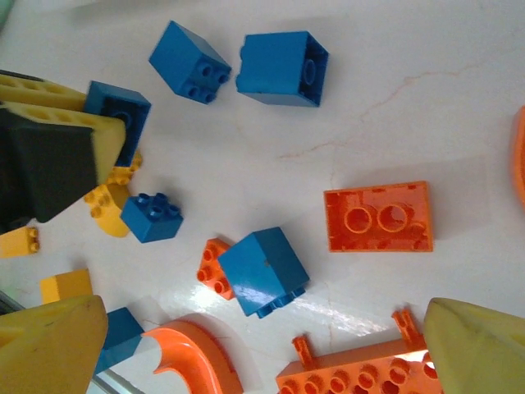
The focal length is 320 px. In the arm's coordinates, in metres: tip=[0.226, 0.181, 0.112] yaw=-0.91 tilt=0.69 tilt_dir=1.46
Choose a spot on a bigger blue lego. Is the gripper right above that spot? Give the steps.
Bigger blue lego: at (267, 275)
Where the gripper would land: (356, 255)
Error right in the picture: about -0.040 m
Error up in the picture: about -0.009 m
Picture right, in the arm's axes = (cos(yaw), sin(yaw)) = (cos(-0.91), sin(-0.91)) = (0.614, -0.790)
Picture up, in the arm's axes = (-sin(yaw), cos(yaw)) = (0.790, 0.614)
Move = error right * picture right + error up * picture up = -0.040 * (0.614, -0.790) + (-0.009) * (0.790, 0.614) = (-0.032, 0.026) m
Goal = tip + move = (0.226, 0.181) + (-0.032, 0.026) = (0.194, 0.207) m
Distance to move = sqrt((-0.032)^2 + 0.026^2) = 0.041 m
Lined up (within 0.02 m)? 0.041 >= 0.02, so no
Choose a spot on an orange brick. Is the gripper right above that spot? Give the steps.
Orange brick: at (385, 217)
Where the gripper would land: (356, 255)
Error right in the picture: about 0.019 m
Error up in the picture: about 0.023 m
Picture right, in the arm's axes = (cos(yaw), sin(yaw)) = (cos(-0.91), sin(-0.91)) = (0.614, -0.790)
Picture up, in the arm's axes = (-sin(yaw), cos(yaw)) = (0.790, 0.614)
Move = error right * picture right + error up * picture up = 0.019 * (0.614, -0.790) + 0.023 * (0.790, 0.614) = (0.030, -0.001) m
Goal = tip + move = (0.226, 0.181) + (0.030, -0.001) = (0.256, 0.180) m
Distance to move = sqrt(0.030^2 + (-0.001)^2) = 0.030 m
Lined up (within 0.02 m)? 0.030 >= 0.02, so no
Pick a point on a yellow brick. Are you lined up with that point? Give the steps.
Yellow brick: at (74, 283)
Where the gripper would land: (356, 255)
Error right in the picture: about -0.263 m
Error up in the picture: about -0.051 m
Picture right, in the arm's axes = (cos(yaw), sin(yaw)) = (cos(-0.91), sin(-0.91)) = (0.614, -0.790)
Picture up, in the arm's axes = (-sin(yaw), cos(yaw)) = (0.790, 0.614)
Move = error right * picture right + error up * picture up = -0.263 * (0.614, -0.790) + (-0.051) * (0.790, 0.614) = (-0.202, 0.176) m
Goal = tip + move = (0.226, 0.181) + (-0.202, 0.176) = (0.024, 0.357) m
Distance to move = sqrt((-0.202)^2 + 0.176^2) = 0.268 m
Lined up (within 0.02 m)? 0.268 >= 0.02, so no
